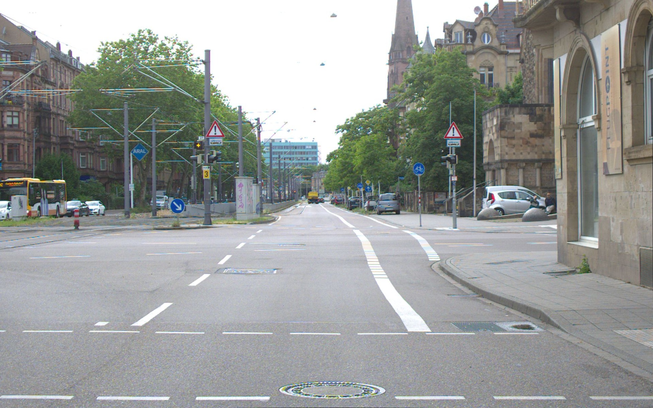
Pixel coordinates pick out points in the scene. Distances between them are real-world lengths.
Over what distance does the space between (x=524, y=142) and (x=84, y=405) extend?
2583 inches

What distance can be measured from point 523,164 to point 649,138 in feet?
185

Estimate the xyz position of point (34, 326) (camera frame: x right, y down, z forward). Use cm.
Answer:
(-318, 138, 1277)

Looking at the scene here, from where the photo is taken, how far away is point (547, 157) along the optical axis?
7191 cm

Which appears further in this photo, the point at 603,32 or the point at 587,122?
the point at 587,122

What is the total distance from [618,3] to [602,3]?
25 centimetres

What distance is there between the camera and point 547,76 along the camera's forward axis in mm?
78764

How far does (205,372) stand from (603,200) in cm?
1296

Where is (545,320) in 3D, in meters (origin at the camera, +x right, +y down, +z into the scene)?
(2.64, 1.43, 13.88)

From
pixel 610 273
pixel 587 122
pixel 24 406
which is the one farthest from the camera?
pixel 587 122

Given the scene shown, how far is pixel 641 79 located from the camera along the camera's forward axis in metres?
16.6

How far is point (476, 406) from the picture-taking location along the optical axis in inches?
319

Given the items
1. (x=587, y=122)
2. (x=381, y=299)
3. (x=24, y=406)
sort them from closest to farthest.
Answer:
(x=24, y=406), (x=381, y=299), (x=587, y=122)

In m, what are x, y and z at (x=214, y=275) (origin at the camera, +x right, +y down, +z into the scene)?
(-2.02, 1.39, 21.36)

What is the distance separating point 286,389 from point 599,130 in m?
13.4

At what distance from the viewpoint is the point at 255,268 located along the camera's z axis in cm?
2333

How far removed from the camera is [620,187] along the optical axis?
1796 cm

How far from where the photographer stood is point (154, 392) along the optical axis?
862 cm

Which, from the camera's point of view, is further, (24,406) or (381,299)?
(381,299)

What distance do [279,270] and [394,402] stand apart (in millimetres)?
14676

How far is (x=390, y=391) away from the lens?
8652 mm

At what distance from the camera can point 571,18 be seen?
19752 mm

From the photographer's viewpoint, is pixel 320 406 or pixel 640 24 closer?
pixel 320 406
